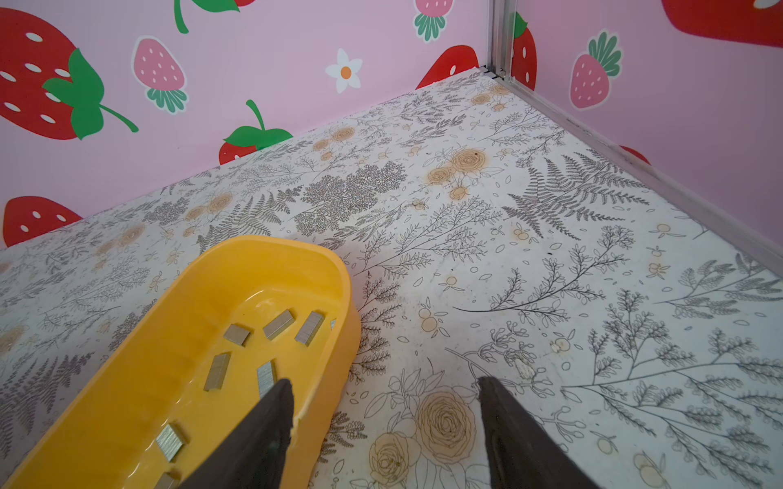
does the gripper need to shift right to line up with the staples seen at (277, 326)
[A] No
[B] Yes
[A] No
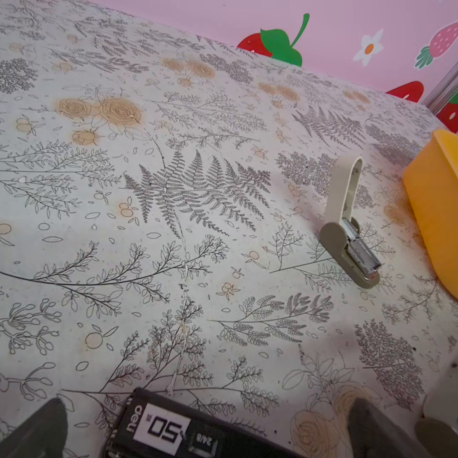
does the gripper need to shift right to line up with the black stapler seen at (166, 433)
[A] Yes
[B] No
[B] No
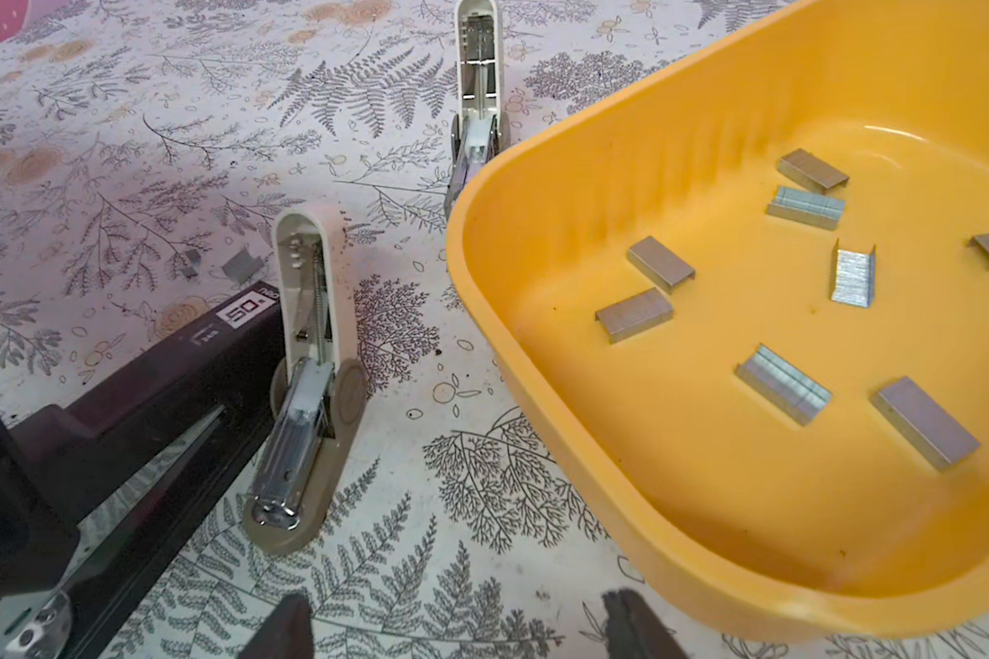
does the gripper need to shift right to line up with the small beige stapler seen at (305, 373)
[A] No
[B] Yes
[A] No
